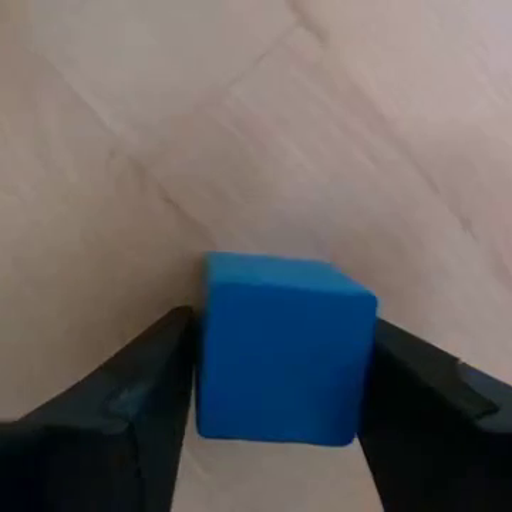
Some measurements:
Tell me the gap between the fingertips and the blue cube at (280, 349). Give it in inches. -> 1 inch
